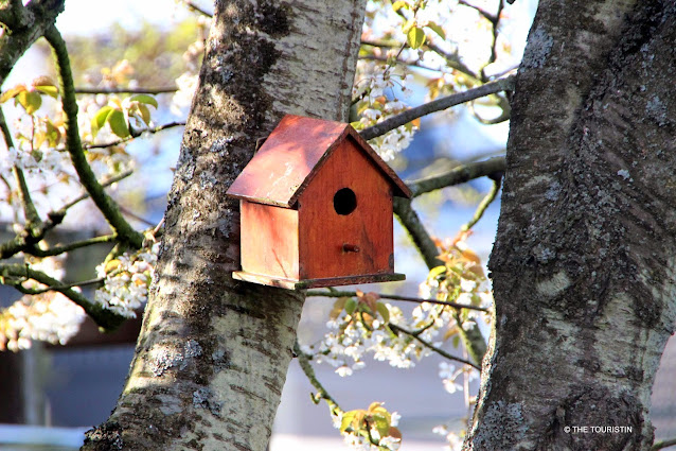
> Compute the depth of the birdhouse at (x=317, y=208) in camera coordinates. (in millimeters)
1194 millimeters
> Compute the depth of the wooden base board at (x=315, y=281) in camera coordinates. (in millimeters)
1163 millimeters
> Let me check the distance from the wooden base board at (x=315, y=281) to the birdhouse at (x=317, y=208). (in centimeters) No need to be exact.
9 centimeters
